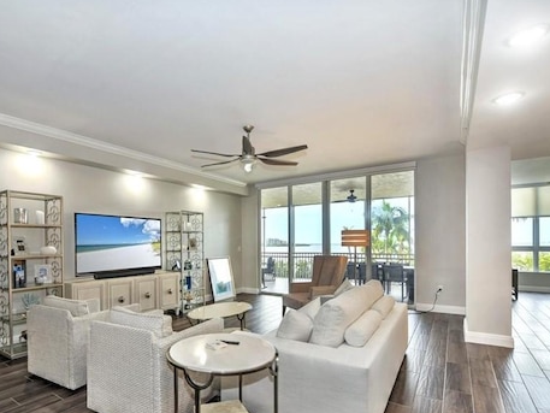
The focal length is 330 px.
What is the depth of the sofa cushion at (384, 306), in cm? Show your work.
Endpoints: (391, 296), (378, 312)
True span ≈ 20.2 cm
Apparent span = √((391 - 378)² + (312 - 296)²) = 21 px
Distance = focal length · true span / apparent span = 330 · 20.2 / 21 = 317.4 cm
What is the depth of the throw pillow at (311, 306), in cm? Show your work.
Endpoints: (320, 296), (306, 315)
True span ≈ 19.6 cm
Apparent span = √((320 - 306)² + (315 - 296)²) = 24 px
Distance = focal length · true span / apparent span = 330 · 19.6 / 24 = 269.5 cm
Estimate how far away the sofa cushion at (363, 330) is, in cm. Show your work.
Endpoints: (378, 311), (348, 345)
True span ≈ 31.7 cm
Apparent span = √((378 - 348)² + (345 - 311)²) = 45 px
Distance = focal length · true span / apparent span = 330 · 31.7 / 45 = 232.5 cm
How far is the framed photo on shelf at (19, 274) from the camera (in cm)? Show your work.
Endpoints: (19, 260), (19, 288)
True span ≈ 33.5 cm
Apparent span = 288 - 260 = 28 px
Distance = focal length · true span / apparent span = 330 · 33.5 / 28 = 394.8 cm
